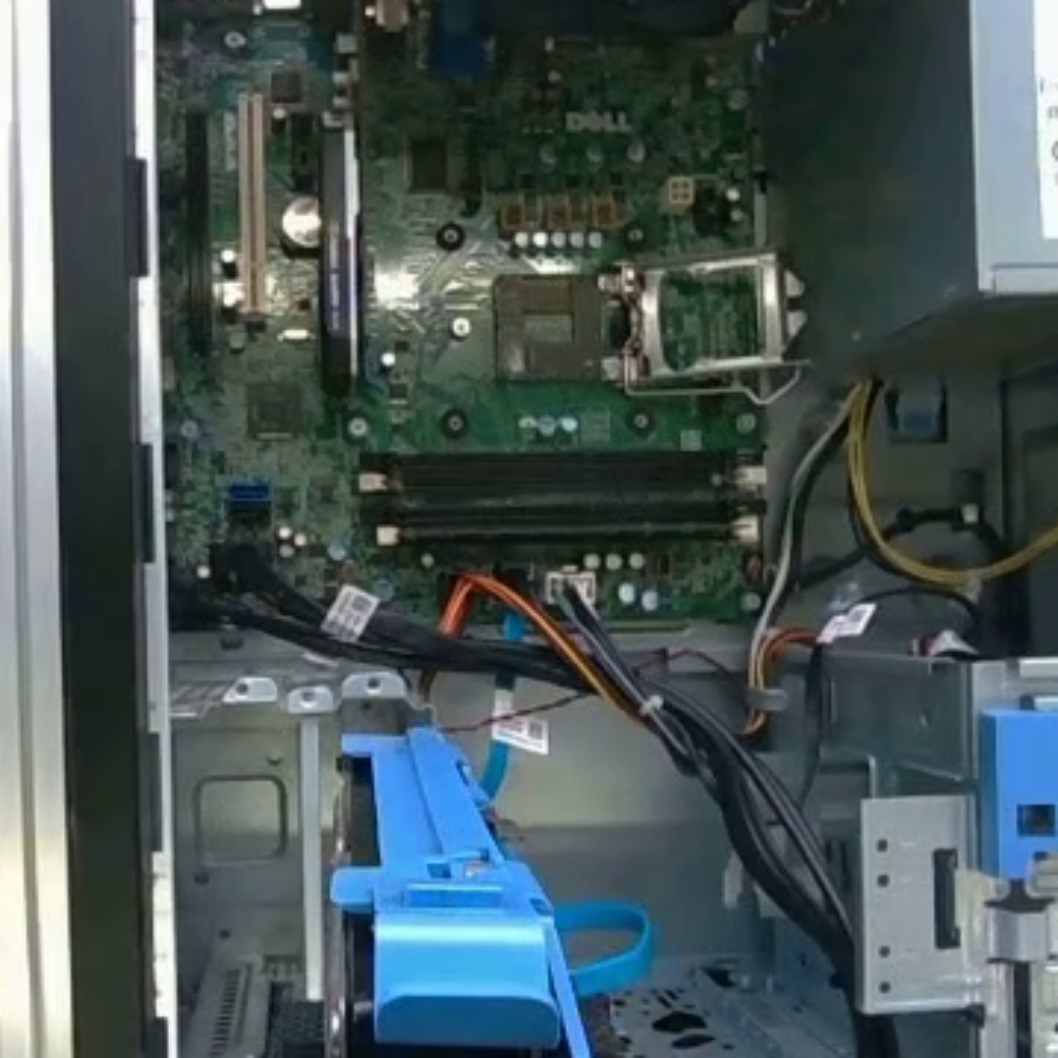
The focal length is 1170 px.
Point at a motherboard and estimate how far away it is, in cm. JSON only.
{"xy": [408, 216], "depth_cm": 46.6}
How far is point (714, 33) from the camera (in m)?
0.43
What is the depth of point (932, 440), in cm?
48.6
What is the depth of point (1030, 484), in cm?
47.0
